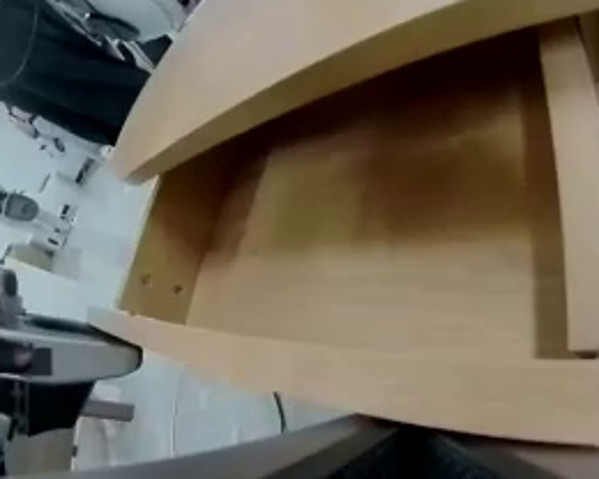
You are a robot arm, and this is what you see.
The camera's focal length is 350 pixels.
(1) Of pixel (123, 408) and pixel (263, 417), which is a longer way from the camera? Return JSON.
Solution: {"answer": "pixel (123, 408)"}
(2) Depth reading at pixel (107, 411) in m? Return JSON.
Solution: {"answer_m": 1.25}
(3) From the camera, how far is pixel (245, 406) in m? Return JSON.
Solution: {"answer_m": 0.84}
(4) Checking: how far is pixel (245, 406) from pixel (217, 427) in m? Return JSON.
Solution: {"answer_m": 0.14}
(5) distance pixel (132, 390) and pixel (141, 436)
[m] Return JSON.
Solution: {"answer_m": 0.24}
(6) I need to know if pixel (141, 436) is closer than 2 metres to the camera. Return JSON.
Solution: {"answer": true}
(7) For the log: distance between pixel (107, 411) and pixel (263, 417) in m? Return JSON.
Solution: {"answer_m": 0.85}
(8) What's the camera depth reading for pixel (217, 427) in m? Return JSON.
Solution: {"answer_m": 0.90}
